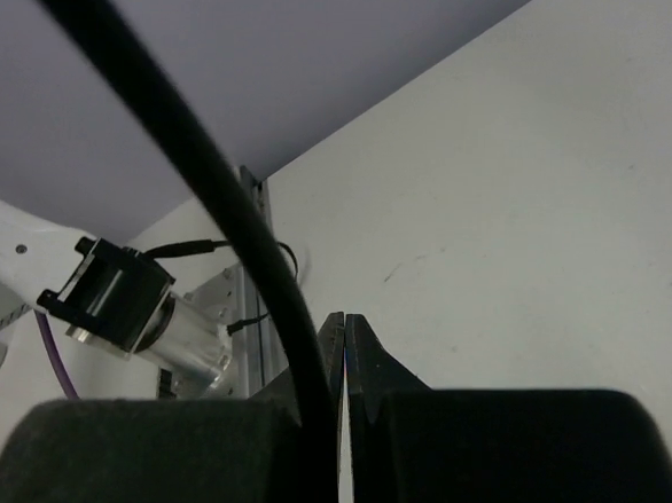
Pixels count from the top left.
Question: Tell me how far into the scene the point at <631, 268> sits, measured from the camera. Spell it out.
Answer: Twenty-nine centimetres.

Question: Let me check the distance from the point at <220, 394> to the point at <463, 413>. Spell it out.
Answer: Forty-one centimetres.

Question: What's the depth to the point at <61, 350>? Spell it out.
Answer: Sixty-five centimetres.

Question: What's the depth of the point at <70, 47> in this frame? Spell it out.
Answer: Fifty-one centimetres.

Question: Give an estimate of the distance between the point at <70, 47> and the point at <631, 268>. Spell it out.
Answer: Fifty-nine centimetres.

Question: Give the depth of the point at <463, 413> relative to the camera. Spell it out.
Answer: Three centimetres.

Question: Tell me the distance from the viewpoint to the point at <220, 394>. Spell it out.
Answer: Forty-one centimetres.

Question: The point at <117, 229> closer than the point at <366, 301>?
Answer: No.

